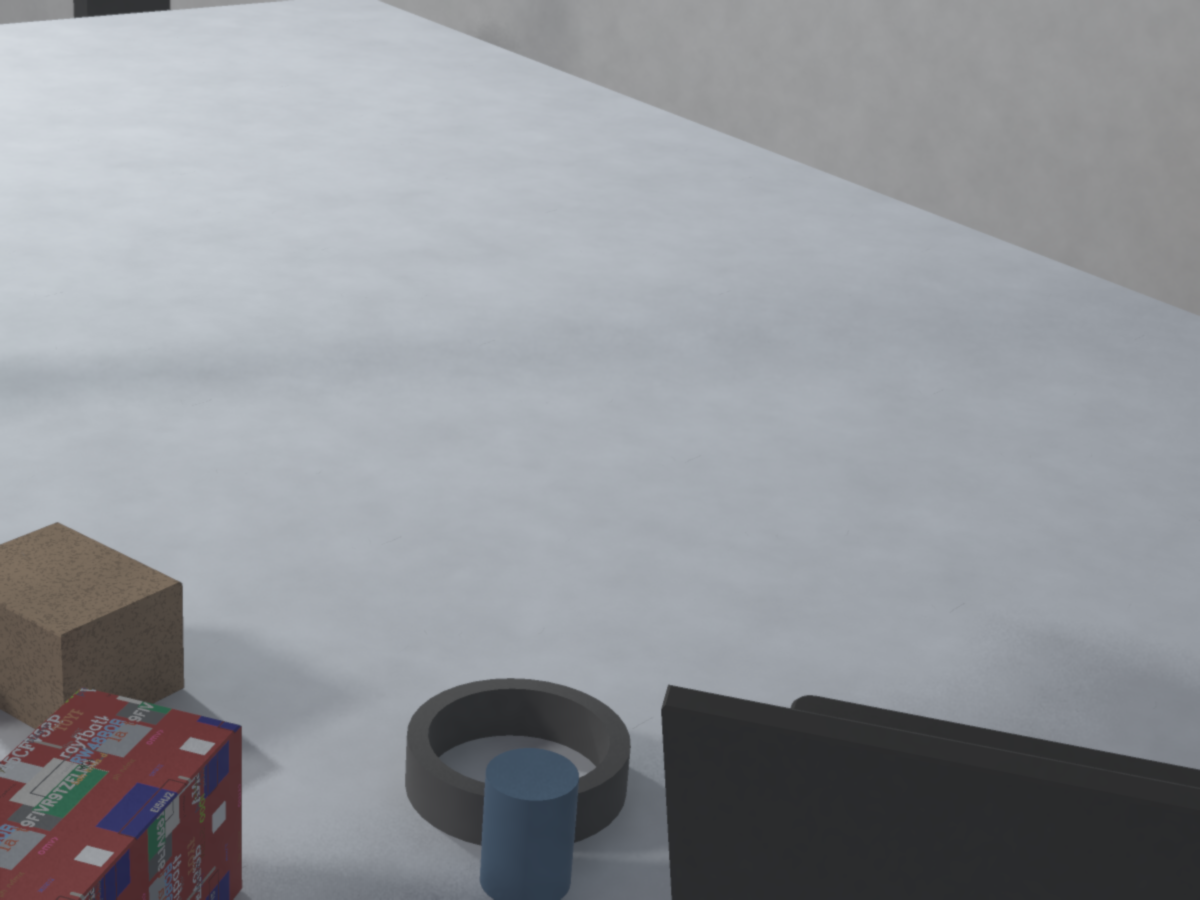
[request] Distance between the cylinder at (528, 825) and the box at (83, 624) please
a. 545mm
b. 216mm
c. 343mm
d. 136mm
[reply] b.
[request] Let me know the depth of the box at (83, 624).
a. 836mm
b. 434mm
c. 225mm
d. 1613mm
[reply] a.
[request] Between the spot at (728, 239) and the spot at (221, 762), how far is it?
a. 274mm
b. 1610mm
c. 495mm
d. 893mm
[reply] d.
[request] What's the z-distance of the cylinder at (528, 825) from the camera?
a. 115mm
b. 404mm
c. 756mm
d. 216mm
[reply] c.
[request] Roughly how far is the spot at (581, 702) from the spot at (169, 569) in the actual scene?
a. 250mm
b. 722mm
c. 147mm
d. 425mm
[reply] a.
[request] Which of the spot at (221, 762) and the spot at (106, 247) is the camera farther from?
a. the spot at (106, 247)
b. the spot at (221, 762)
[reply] a.
